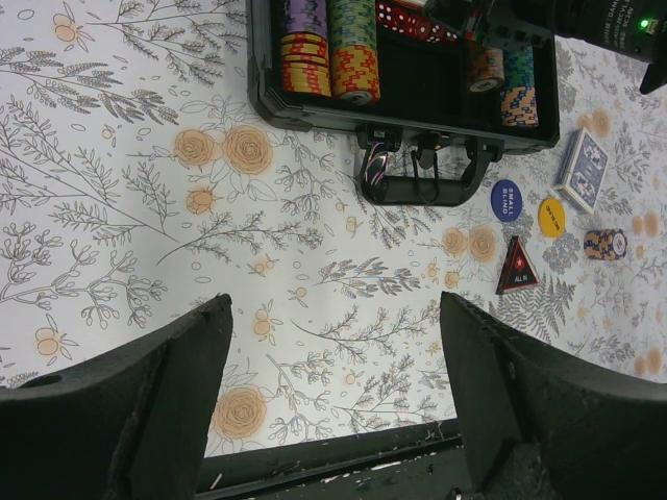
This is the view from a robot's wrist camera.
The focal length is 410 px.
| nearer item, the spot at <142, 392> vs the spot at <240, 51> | spot at <142, 392> |
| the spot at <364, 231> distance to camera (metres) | 0.367 |
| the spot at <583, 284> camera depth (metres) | 0.521 |
